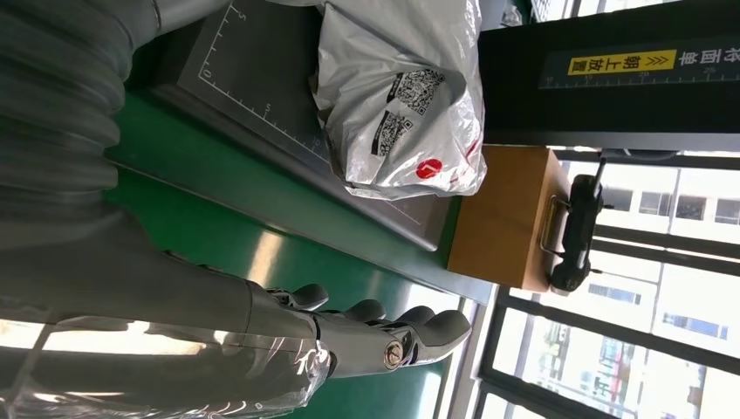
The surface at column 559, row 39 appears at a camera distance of 39 centimetres.
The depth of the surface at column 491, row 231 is 50 centimetres.
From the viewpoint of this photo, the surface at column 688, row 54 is 32 centimetres away.
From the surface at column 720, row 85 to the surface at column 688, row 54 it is 4 centimetres.
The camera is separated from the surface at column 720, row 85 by 31 centimetres.
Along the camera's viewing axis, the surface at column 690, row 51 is 32 centimetres out.
